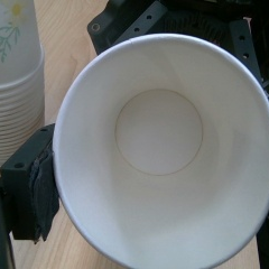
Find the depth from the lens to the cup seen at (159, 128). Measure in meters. about 0.134 meters
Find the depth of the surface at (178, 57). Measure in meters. about 0.086 meters
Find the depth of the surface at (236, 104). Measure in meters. about 0.088 meters
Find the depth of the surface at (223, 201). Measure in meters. about 0.093 meters
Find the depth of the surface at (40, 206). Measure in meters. about 0.075 meters
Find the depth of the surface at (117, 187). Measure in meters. about 0.109 meters
